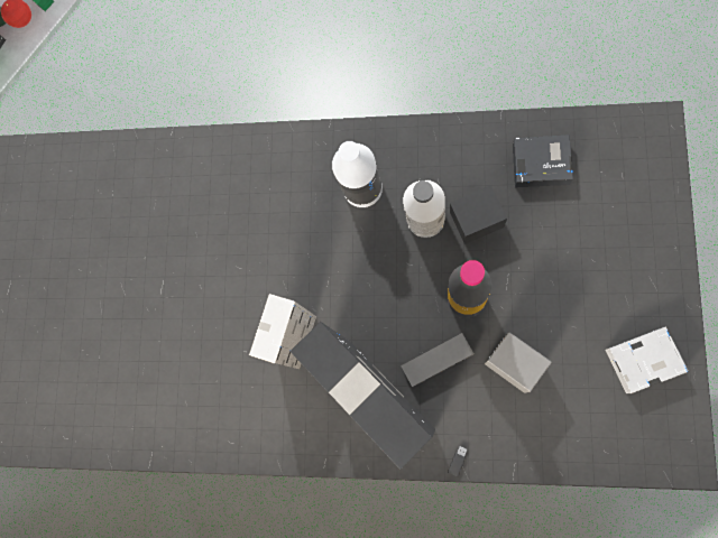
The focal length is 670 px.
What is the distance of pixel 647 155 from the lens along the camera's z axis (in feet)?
3.616

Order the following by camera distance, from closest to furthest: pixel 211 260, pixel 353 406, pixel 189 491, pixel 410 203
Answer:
pixel 353 406
pixel 410 203
pixel 211 260
pixel 189 491

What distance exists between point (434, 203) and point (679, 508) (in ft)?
3.454

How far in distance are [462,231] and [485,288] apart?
0.159 meters

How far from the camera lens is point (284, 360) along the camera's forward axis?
0.987m

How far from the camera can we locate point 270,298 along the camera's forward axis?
95.8cm

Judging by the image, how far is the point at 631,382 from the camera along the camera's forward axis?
1.009 m

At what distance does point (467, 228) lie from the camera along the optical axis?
1060 mm

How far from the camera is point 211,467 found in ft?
3.572

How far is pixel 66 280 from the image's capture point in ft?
3.888

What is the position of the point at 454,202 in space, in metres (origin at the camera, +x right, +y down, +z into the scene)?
(0.151, -0.105, 1.070)

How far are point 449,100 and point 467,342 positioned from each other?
3.145 feet

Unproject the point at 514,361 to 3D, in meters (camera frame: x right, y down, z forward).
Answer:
(0.226, 0.135, 0.989)

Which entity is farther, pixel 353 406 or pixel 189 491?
pixel 189 491

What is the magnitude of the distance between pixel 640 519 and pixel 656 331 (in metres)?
0.755

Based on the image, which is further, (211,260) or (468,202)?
(211,260)

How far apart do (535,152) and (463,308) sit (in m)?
0.296

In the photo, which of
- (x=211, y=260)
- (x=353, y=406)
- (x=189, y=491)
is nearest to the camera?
(x=353, y=406)

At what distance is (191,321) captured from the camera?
1.142m

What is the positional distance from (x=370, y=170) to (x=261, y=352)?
317 millimetres

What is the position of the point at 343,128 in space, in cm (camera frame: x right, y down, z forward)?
(-2.7, -24.6, 117.6)

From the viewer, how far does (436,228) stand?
1.083 meters
